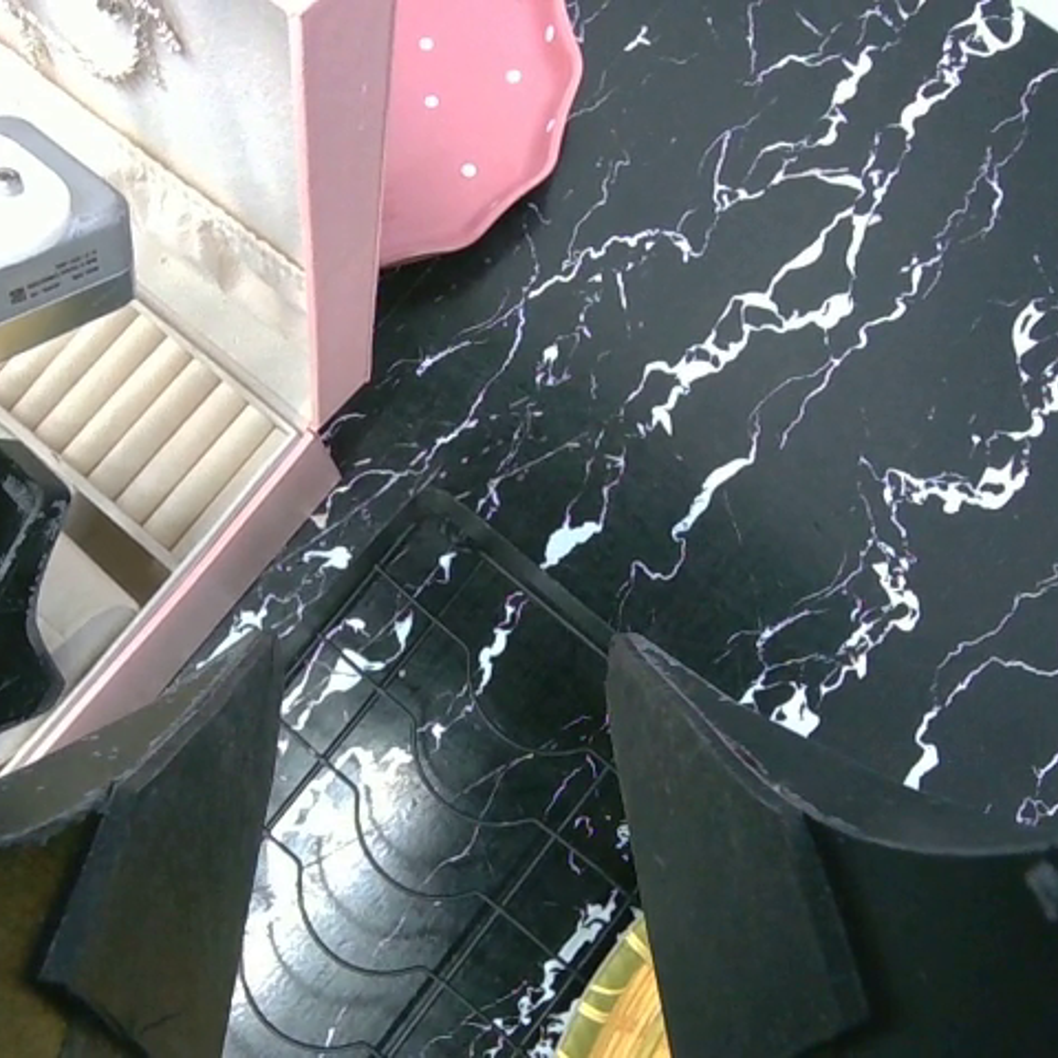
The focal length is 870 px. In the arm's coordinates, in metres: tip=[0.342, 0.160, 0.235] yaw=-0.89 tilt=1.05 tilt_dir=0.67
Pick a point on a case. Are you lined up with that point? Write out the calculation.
Case: at (230, 115)
Going straight down, the gripper lands at: (443, 679)
Error right in the image: about -0.051 m
Error up in the image: about 0.131 m
Image right, in the arm's axes = (cos(yaw), sin(yaw)) = (cos(-0.89), sin(-0.89)) = (0.629, -0.777)
Image up, in the arm's axes = (-sin(yaw), cos(yaw)) = (0.777, 0.629)
Move = error right * image right + error up * image up = -0.051 * (0.629, -0.777) + 0.131 * (0.777, 0.629) = (0.070, 0.122) m
Goal = tip + move = (0.342, 0.160) + (0.070, 0.122) = (0.412, 0.282) m
Distance to move = sqrt(0.070^2 + 0.122^2) = 0.141 m
Lined up (within 0.02 m)? 0.141 >= 0.02, so no
